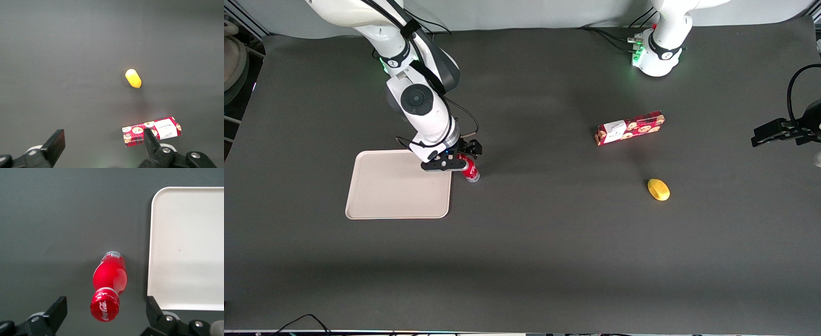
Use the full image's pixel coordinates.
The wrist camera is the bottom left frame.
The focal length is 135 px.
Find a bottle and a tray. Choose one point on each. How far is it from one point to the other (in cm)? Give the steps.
Bottle: at (109, 280), depth ≈ 17.1 cm
Tray: at (185, 245), depth ≈ 29.9 cm
Difference across the image ≈ 17.4 cm
Depth difference = 29.9 − 17.1 = 12.8 cm
Straight-line distance = √(difference across the image² + depth difference²) = √(17.4² + 12.8²) = 21.6 cm
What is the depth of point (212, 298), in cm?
31.7
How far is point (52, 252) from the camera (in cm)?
31.0
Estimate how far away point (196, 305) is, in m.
0.320
